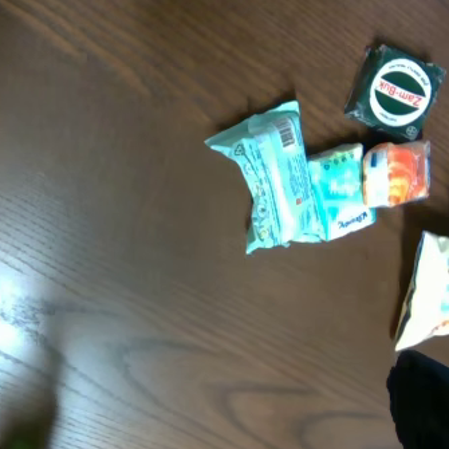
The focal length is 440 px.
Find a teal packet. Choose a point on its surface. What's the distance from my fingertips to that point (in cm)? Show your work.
Where the fingertips would meet: at (171, 377), depth ~ 9.5 cm
Teal packet: at (263, 142), depth ~ 34.5 cm
Ahead = object depth - fingertip depth = 34.5 - 9.5 = 25.0 cm
Right of the fingertips ~ 7.0 cm
Down from the fingertips ~ -9.8 cm
Distance = sqrt(ahead**2 + right**2 + down**2) = sqrt(25.0**2 + 7.0**2 + (-9.8)**2) = 27.7 cm
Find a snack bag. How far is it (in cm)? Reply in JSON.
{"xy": [394, 162], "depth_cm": 35.6}
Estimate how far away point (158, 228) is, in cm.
38.0
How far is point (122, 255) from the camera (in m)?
0.38
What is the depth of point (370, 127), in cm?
39.6
